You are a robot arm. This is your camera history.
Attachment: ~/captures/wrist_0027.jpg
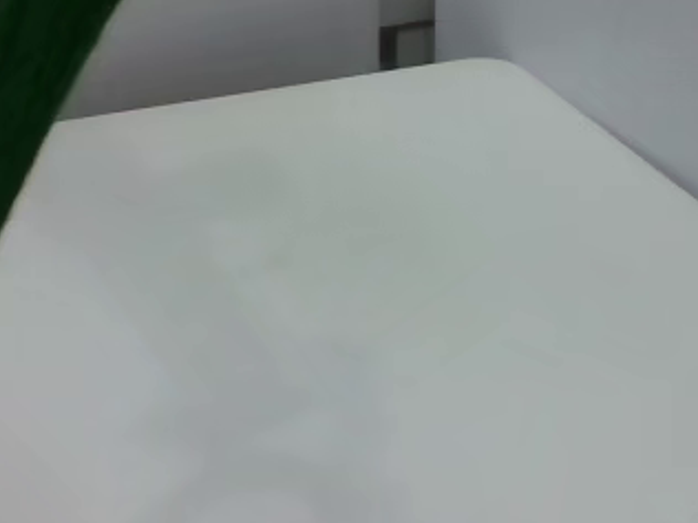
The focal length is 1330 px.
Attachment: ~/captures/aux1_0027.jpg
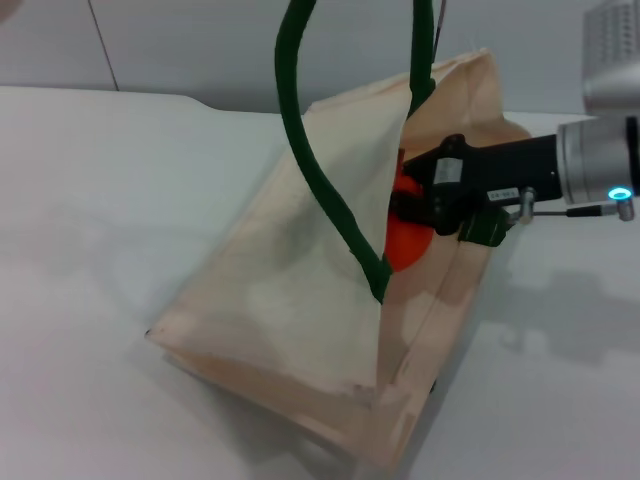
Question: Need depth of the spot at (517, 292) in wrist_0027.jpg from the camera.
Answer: about 21.4 inches

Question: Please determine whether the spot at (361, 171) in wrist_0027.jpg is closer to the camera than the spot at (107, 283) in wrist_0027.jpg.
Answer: nope

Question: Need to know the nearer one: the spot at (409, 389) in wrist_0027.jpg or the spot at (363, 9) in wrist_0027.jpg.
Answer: the spot at (409, 389) in wrist_0027.jpg

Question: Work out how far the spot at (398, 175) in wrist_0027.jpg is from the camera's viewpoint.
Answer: about 24.8 inches

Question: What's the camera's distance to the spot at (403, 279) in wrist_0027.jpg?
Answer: about 21.7 inches

